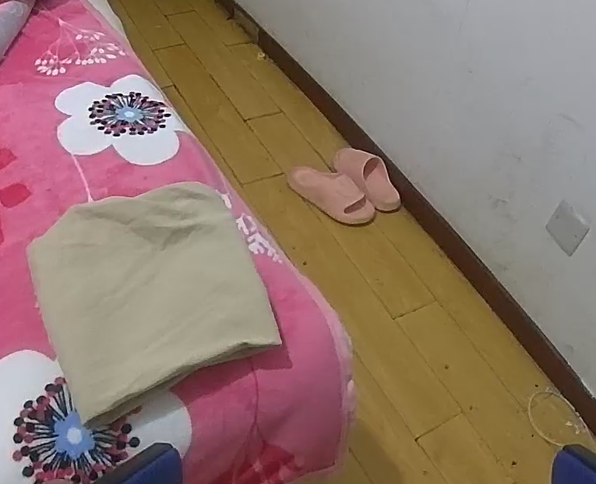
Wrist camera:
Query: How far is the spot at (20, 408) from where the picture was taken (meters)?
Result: The camera is 0.526m from the spot at (20, 408).
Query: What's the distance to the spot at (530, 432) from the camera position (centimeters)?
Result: It's roughly 110.3cm from the lens.
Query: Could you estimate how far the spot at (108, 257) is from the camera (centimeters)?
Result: Around 64.1cm.
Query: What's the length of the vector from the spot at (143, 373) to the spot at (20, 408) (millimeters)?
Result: They're about 140mm apart.
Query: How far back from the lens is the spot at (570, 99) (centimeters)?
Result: That's 97.0cm.
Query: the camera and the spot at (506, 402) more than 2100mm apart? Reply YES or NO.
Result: NO
